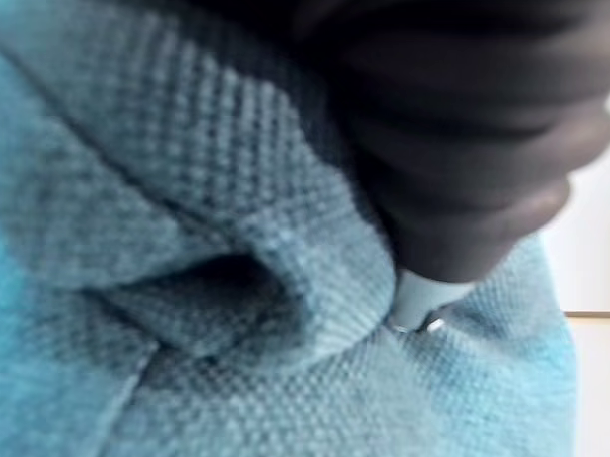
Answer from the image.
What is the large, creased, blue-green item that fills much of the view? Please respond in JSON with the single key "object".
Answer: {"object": "fabric"}
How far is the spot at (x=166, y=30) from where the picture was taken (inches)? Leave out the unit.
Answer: 2
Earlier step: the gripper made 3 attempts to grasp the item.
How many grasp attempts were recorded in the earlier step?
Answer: 3 attempts
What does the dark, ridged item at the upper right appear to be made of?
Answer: It appears to be made of a dark rubber or plastic.
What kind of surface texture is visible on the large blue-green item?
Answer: It has a coarse, woven texture.
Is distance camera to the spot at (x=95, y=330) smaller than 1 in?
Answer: No
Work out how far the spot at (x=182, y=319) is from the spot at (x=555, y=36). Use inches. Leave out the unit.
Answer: 3
